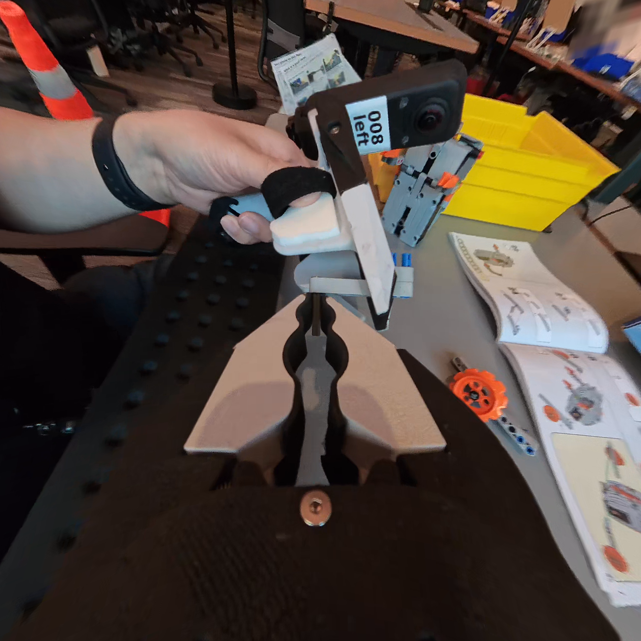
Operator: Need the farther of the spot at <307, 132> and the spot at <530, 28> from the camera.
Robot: The spot at <530, 28> is the more distant one.
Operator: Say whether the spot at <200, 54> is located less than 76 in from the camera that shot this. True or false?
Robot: False
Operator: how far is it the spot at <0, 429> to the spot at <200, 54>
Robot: I'd say 165.7 in.
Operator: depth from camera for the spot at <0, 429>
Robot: Roughly 6.5 in from the viewpoint.
